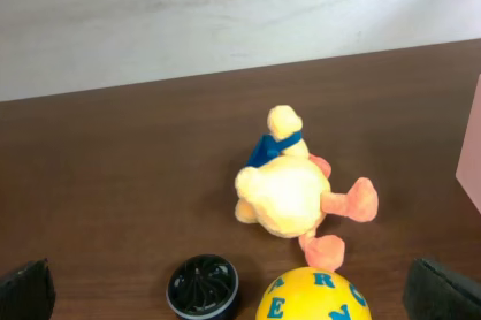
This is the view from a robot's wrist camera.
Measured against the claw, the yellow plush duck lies right.
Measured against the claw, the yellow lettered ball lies right.
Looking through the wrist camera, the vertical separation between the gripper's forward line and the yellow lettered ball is 0.102m down.
